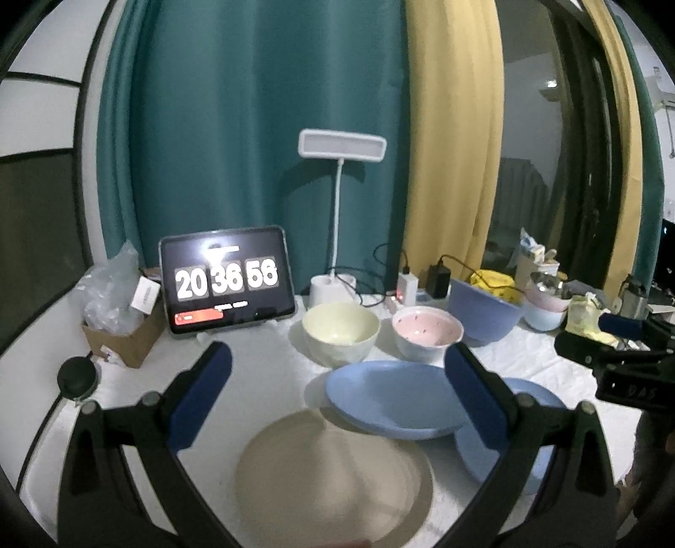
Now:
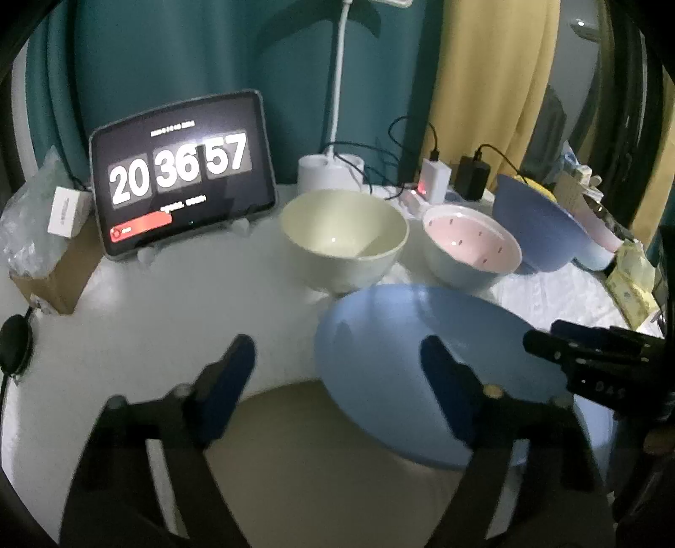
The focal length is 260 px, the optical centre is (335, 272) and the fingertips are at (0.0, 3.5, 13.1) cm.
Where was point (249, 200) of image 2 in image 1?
[276, 306]
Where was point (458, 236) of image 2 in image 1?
[422, 327]
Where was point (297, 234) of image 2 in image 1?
[310, 329]
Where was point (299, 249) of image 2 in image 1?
[313, 339]
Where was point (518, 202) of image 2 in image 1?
[462, 297]
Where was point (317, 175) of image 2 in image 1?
[323, 290]
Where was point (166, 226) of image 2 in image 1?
[218, 319]
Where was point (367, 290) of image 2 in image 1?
[355, 364]
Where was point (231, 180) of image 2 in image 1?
[265, 292]
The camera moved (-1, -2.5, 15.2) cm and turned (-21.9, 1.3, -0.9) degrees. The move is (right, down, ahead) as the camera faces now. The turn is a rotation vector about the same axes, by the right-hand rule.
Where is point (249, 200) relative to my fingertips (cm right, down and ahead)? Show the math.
Same point in image 1: (276, 306)
Lens distortion: too large to triangulate
Depth ≈ 30.9 cm
Right of the camera ≈ -11.0 cm
Down from the camera ≈ -9.1 cm
Offset = (right, down, depth) - fingertips = (-11.0, -9.1, 30.9) - (0.0, 3.5, 13.1) = (-11.0, -12.6, 17.8) cm
Between the fingers? no
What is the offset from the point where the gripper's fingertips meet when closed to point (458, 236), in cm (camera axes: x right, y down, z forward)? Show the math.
Same point in image 1: (422, 327)
Lens distortion: too large to triangulate
Depth ≈ 30.1 cm
Right of the camera ≈ 15.6 cm
Down from the camera ≈ -4.5 cm
Offset = (right, down, depth) - fingertips = (15.6, -4.5, 30.1) - (0.0, 3.5, 13.1) = (15.6, -8.0, 17.0) cm
Between the fingers? no
